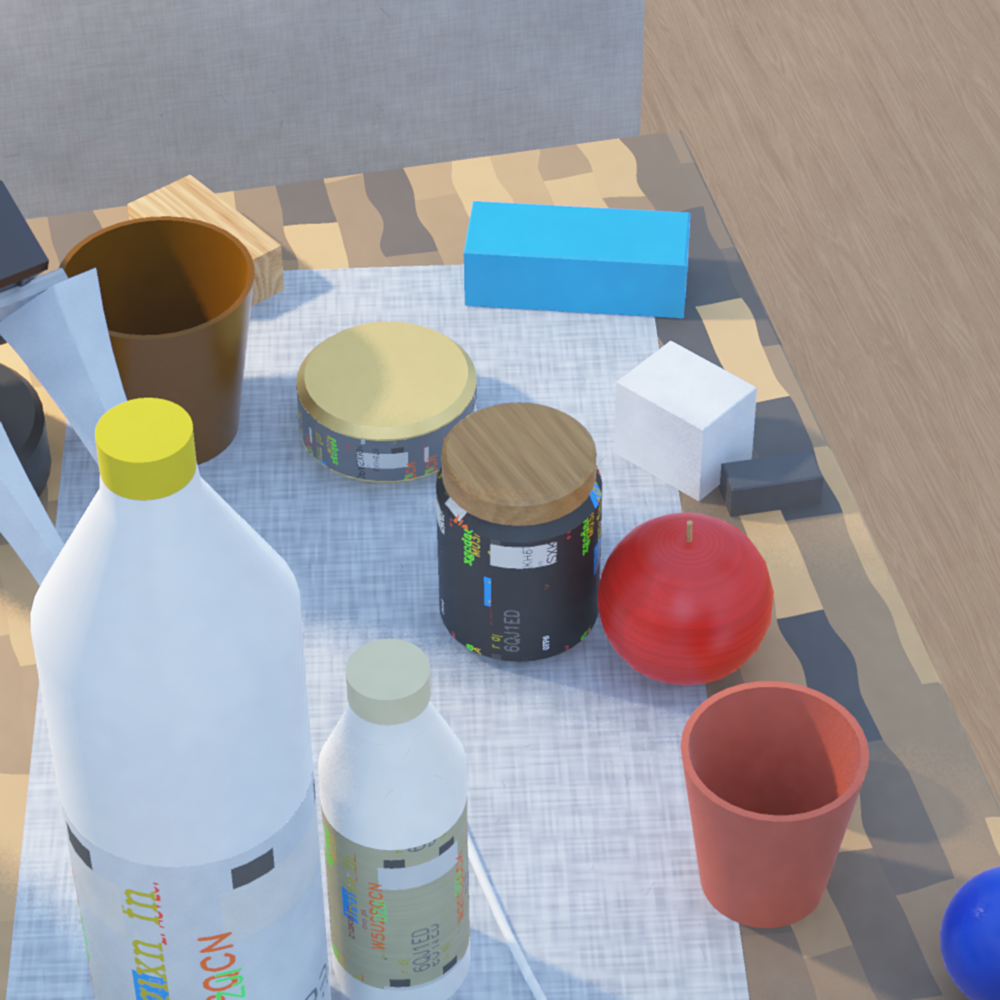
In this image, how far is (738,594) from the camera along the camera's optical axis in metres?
1.151

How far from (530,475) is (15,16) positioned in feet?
1.670

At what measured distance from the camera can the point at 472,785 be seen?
1.151 metres

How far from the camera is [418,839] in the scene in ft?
3.271

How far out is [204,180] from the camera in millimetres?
1592

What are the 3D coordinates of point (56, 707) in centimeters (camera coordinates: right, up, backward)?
(-14.4, -6.7, -89.2)

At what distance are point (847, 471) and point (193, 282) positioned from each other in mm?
1445

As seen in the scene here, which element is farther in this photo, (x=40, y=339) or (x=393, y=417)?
(x=393, y=417)

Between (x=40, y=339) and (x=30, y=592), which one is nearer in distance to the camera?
(x=40, y=339)

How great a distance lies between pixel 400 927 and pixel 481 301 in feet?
1.436

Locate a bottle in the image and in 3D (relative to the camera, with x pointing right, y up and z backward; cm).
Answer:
[395,833], at (-3.8, -12.0, -99.2)

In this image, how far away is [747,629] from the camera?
1156mm

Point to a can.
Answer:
(383, 400)

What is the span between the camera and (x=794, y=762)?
3.620 feet

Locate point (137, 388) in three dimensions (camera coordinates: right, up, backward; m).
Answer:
(-0.165, 0.051, -1.251)

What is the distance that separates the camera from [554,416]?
1.174 m

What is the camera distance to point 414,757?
98.1 cm

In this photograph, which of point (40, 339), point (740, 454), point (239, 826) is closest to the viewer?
point (239, 826)

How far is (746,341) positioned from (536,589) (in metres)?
0.253
